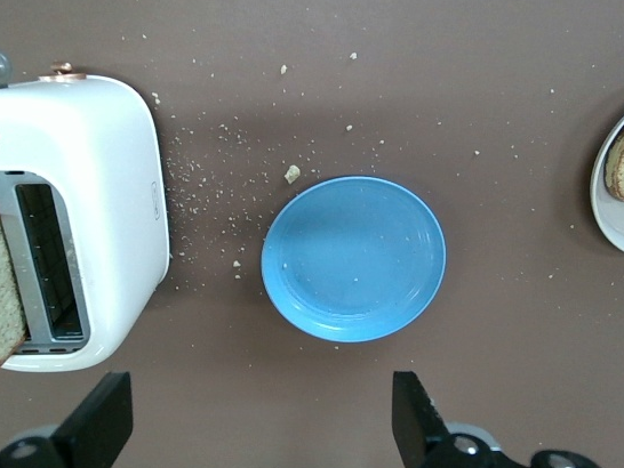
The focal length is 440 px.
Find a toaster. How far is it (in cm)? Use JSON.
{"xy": [61, 146], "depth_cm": 29.4}
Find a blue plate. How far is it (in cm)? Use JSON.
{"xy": [354, 249], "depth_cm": 48.7}
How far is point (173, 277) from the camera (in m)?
0.505
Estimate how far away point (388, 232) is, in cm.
47.8
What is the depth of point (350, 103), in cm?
43.9
